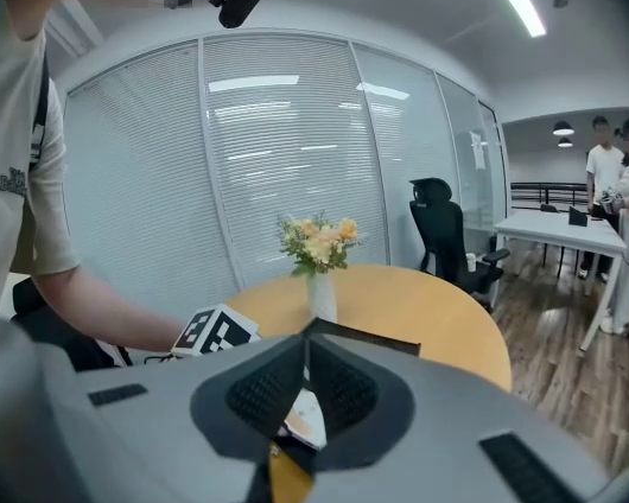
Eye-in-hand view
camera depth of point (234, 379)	6 centimetres
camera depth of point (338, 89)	100 centimetres
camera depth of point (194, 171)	82 centimetres
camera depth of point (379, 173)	124 centimetres
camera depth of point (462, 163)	163 centimetres
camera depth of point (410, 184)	138 centimetres
